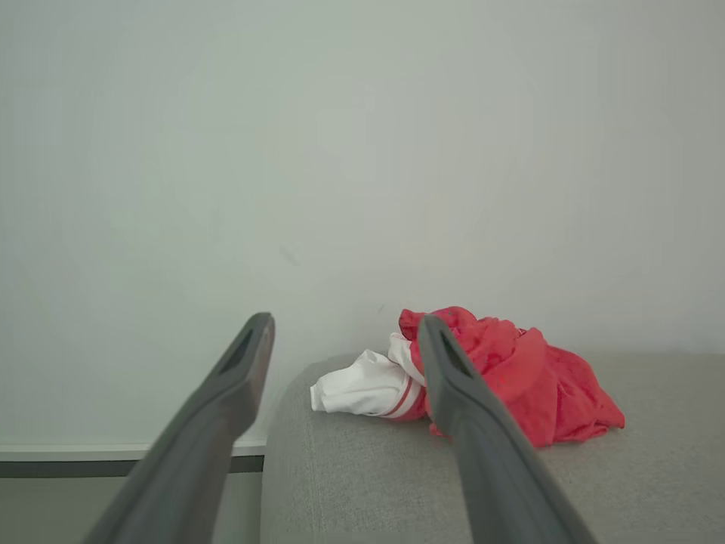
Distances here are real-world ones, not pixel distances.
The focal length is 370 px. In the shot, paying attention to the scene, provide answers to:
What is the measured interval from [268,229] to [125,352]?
0.307 meters

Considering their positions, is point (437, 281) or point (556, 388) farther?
point (437, 281)

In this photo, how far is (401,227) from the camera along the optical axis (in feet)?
1.966

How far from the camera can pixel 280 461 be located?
0.370m

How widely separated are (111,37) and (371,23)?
12.75 inches

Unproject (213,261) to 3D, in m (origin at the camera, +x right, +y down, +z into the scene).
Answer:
(-0.227, -0.017, 0.552)

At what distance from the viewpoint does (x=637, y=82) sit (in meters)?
0.603

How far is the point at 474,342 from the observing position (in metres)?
0.289

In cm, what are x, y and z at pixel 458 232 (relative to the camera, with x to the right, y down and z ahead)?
(15.7, -6.5, 62.2)

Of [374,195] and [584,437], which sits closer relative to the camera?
[584,437]

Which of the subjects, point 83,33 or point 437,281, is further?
point 437,281

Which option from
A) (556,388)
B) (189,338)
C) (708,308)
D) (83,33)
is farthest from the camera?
(708,308)

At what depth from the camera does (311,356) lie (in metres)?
0.636

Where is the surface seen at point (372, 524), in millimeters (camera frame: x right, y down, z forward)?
(7, 189, 260)

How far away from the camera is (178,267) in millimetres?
544

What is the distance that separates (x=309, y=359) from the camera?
0.638 meters

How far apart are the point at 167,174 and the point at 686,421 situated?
689 mm

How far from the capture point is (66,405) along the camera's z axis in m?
0.571

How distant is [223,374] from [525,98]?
63.2 centimetres

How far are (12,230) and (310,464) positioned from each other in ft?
1.695

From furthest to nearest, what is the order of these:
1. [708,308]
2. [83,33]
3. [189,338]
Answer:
[708,308], [189,338], [83,33]

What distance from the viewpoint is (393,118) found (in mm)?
546

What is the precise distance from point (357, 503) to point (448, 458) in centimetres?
8.8
